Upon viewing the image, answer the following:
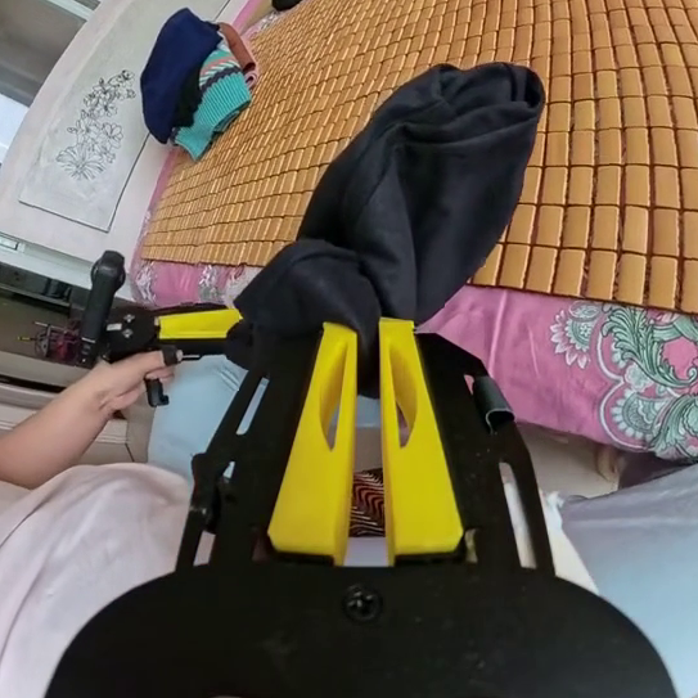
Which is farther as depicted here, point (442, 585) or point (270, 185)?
point (270, 185)

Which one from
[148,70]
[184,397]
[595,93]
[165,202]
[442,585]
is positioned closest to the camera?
[442,585]

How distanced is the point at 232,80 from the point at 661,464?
0.997 metres

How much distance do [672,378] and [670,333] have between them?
3.1cm

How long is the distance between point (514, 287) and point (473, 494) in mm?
242

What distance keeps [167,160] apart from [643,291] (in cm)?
132.2

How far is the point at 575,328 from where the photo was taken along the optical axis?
0.777ft

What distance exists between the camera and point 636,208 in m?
0.207

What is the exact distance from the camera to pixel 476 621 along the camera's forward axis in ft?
0.141

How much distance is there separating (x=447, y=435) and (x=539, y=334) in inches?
8.60

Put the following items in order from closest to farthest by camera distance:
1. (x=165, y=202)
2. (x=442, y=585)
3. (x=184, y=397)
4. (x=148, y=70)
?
(x=442, y=585) < (x=184, y=397) < (x=148, y=70) < (x=165, y=202)

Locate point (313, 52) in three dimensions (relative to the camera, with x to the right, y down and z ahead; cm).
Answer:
(-7.9, -59.4, 57.3)

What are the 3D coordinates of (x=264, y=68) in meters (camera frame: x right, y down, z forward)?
(-0.221, -0.695, 0.721)

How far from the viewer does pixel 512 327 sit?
0.270 metres

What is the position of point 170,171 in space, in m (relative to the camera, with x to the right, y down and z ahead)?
(-0.576, -0.552, 0.981)

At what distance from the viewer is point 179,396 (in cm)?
48.5

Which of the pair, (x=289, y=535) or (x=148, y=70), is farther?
(x=148, y=70)

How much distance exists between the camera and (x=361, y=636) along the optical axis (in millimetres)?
43

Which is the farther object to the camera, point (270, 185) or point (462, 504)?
point (270, 185)

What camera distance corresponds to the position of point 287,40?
686 millimetres

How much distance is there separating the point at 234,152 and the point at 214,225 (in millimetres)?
185

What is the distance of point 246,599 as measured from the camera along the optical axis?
0.155ft

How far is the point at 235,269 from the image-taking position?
0.555 m
